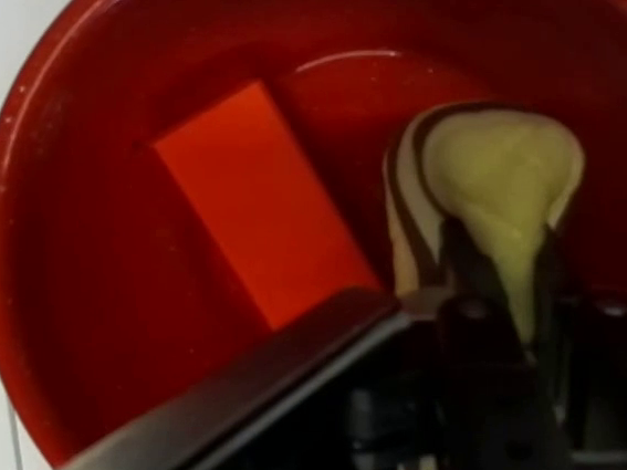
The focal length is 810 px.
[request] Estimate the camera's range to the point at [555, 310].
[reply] 13.5 centimetres.
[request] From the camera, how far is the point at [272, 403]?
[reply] 10.5 centimetres.
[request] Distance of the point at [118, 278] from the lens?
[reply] 18.7 centimetres.
